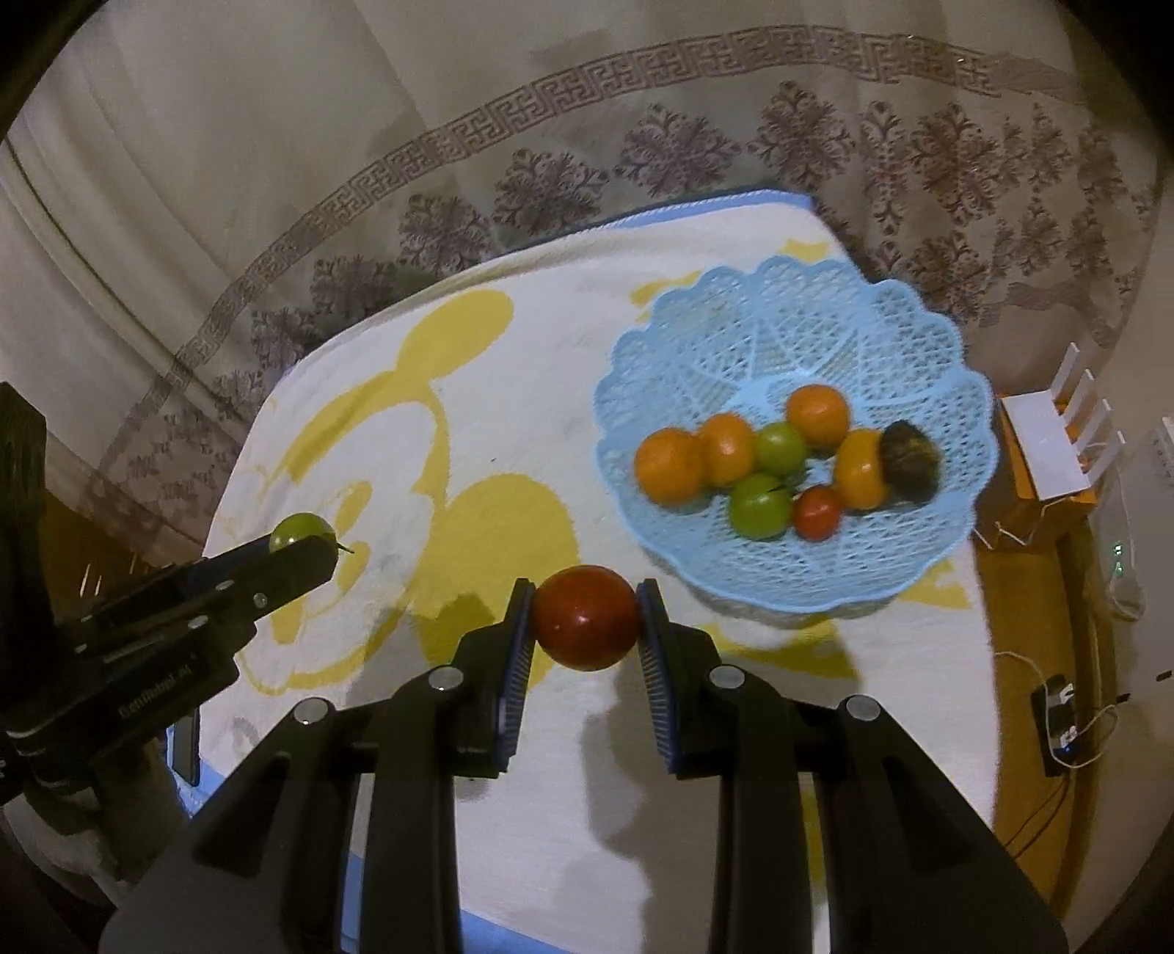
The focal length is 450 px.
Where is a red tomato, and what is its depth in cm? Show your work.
Location: (585, 617)
Endpoints: (576, 566), (595, 671)
Size in the image = √((595 - 576)² + (671 - 566)²) = 107 px
Real size ≈ 2.7 cm
Depth = focal length · real size / size in the image = 450 · 2.7 / 107 = 11.4 cm
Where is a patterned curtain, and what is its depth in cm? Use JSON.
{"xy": [661, 147], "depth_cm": 39.5}
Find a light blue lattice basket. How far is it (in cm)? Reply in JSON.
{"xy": [734, 346], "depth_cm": 27.3}
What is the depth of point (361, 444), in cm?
41.9
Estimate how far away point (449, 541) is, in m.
0.317
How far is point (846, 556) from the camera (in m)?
0.190
